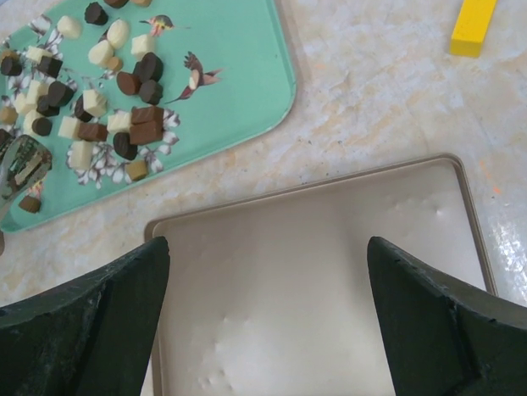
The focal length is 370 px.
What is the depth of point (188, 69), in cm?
42.6
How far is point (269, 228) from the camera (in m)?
0.359
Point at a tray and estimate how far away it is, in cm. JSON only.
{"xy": [221, 26], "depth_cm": 41.9}
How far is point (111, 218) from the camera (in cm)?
43.7
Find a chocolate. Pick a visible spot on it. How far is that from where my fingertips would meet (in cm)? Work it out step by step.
Where the fingertips would meet: at (268, 245), depth: about 14.9 cm
Chocolate: at (126, 150), depth: about 42.2 cm
Forward = object depth - fingertip depth = 42.2 - 14.9 = 27.3 cm
Right of the fingertips: about -17.1 cm
Down from the fingertips: about -7.2 cm
Straight-line distance = sqrt(forward^2 + right^2 + down^2) = sqrt(27.3^2 + (-17.1)^2 + (-7.2)^2) = 33.0 cm
